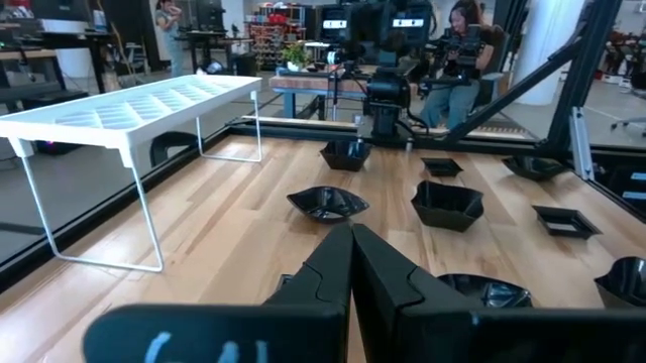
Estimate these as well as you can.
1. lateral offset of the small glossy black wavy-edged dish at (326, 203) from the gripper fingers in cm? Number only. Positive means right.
-1.0
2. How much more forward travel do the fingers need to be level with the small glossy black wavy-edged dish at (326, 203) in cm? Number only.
33.4
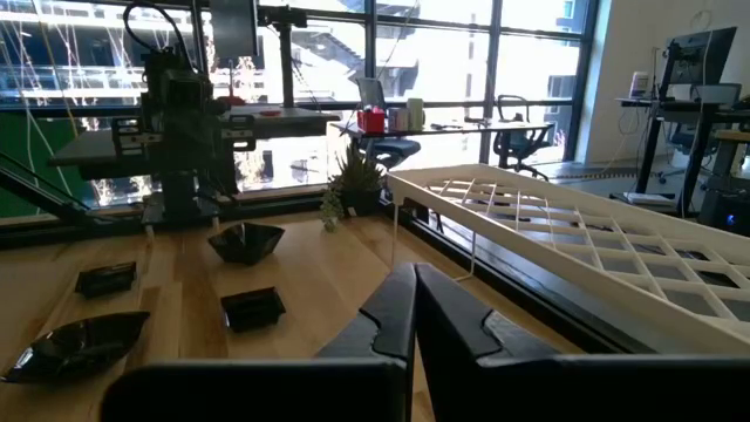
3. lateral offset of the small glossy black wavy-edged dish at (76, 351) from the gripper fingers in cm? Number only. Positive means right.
-30.1
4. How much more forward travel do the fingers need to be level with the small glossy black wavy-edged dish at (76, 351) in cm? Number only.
19.1
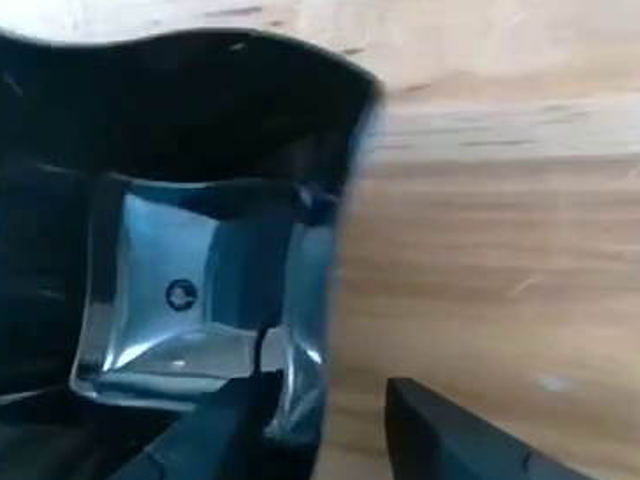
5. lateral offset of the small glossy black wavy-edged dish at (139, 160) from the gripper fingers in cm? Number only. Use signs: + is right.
-4.2
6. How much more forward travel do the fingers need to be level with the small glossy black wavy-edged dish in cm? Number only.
4.2
